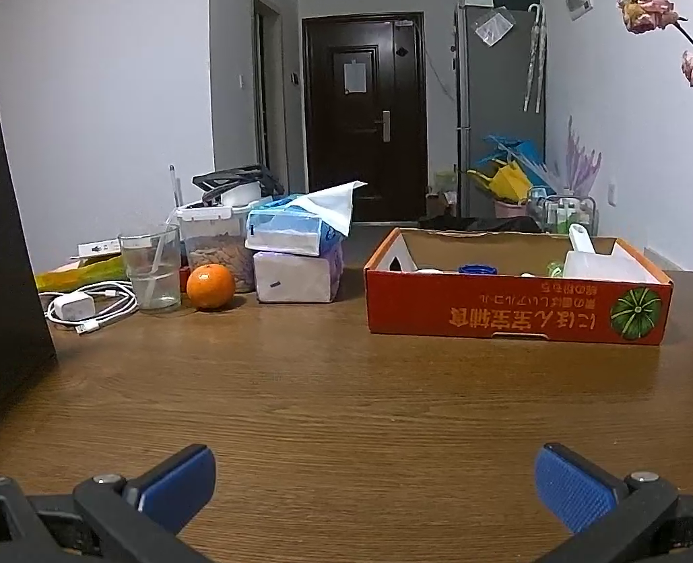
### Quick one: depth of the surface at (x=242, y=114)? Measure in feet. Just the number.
10.8

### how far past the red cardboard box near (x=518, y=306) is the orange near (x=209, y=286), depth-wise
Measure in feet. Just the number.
0.5

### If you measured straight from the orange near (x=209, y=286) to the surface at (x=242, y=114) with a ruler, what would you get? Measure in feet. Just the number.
9.7

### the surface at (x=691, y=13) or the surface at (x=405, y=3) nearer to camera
surface at (x=691, y=13)

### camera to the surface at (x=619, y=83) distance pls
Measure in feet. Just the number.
5.6

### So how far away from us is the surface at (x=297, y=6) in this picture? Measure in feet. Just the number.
14.6

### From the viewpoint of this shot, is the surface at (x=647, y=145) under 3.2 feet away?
no

